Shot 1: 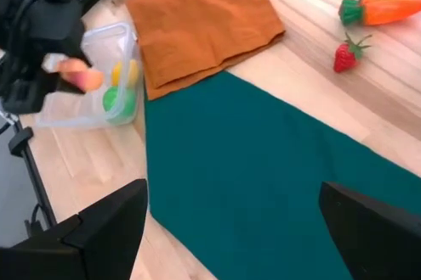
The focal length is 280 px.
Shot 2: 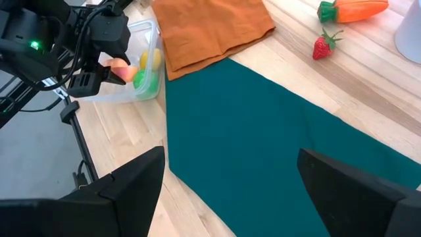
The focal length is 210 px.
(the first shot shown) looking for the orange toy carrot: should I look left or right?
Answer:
right
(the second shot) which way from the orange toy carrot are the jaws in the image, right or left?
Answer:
left
